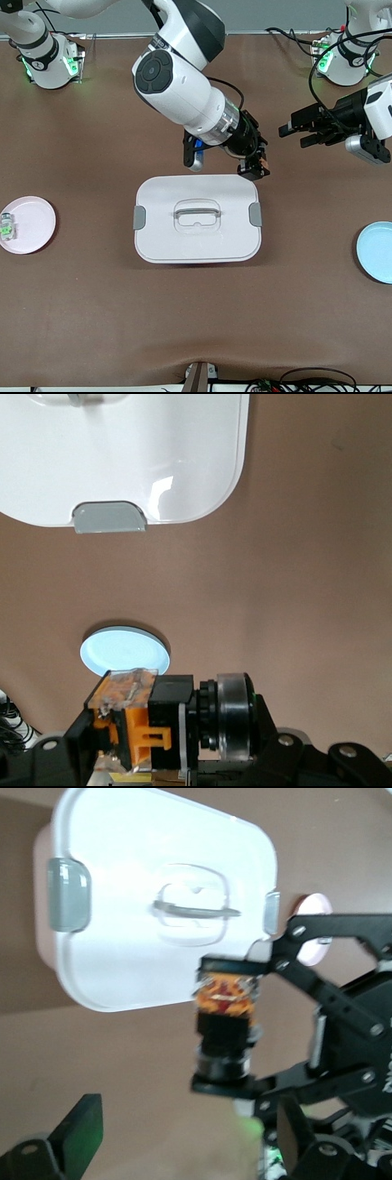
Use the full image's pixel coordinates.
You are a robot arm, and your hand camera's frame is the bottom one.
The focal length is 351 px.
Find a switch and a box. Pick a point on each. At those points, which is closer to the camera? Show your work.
Switch: at (227, 996), depth ≈ 16.9 cm
Box: at (119, 874), depth ≈ 35.2 cm
Comparison: 16.9 < 35.2
Closer: switch
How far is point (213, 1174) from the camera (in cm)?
82.1
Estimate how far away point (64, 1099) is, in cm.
52.2
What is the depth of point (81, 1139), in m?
0.130
